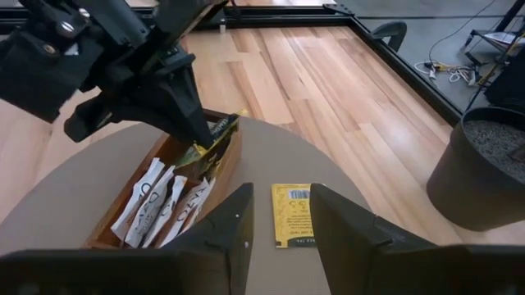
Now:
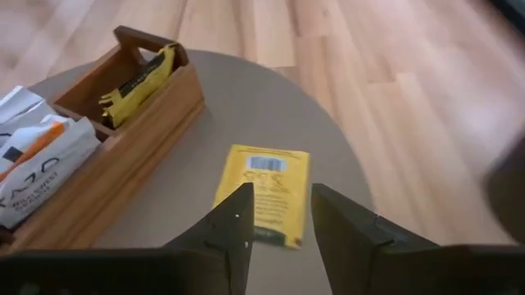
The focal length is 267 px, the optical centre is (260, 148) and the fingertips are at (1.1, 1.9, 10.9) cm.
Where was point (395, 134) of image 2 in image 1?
[372, 167]
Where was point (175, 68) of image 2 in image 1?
[234, 134]
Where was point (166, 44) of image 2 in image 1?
[226, 117]
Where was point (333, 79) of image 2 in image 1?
[322, 130]
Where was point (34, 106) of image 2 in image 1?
[166, 171]
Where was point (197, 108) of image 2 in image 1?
[238, 161]
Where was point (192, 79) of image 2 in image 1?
[240, 140]
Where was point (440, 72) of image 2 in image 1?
[385, 121]
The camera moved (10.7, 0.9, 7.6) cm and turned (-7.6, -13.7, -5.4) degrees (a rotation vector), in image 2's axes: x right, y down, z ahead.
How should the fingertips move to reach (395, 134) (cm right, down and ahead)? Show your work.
In image 1: (372, 167)
Lens distortion: small
Without the rotation = (372, 167) rotated by (7.6, 13.7, 5.4) degrees = (456, 147)
Shift in x = 456 - 395 = 61 px
Pixels from centre = 456 - 260 = 196 px
Depth = (focal length * move right - pixels from centre * move ahead) / shift = (267 * 10.7 - 196 * 7.6) / 61 = (2856.9 - 1489.6) / 61 = 1367.3 / 61 = 22.4 cm
Right of the camera = (x - centre x) * depth / focal length = (395 - 260) * 22.4 / 267 = 11.3 cm
Down from the camera = (y - centre y) * depth / focal length = (134 - 148) * 22.4 / 267 = -1.2 cm
Offset = (right, down, depth) - fingertips = (11.3, -1.2, 22.4) - (1.1, 1.9, 10.9) = (10.2, -3.1, 11.5) cm
Between the fingers? no
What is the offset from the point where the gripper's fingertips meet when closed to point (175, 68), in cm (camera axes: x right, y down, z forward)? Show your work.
In image 1: (234, 134)
Lens distortion: small
Without the rotation = (234, 134) rotated by (7.6, 13.7, 5.4) degrees = (301, 98)
Shift in x = 301 - 175 = 126 px
Pixels from centre = 301 - 260 = 41 px
Depth = (focal length * move right - pixels from centre * move ahead) / shift = (267 * 10.7 - 41 * 7.6) / 126 = (2856.9 - 311.6) / 126 = 2545.3 / 126 = 20.2 cm
Right of the camera = (x - centre x) * depth / focal length = (175 - 260) * 20.2 / 267 = -6.4 cm
Down from the camera = (y - centre y) * depth / focal length = (68 - 148) * 20.2 / 267 = -6.1 cm
Offset = (right, down, depth) - fingertips = (-6.4, -6.1, 20.2) - (1.1, 1.9, 10.9) = (-7.5, -8.0, 9.3) cm
Between the fingers? no
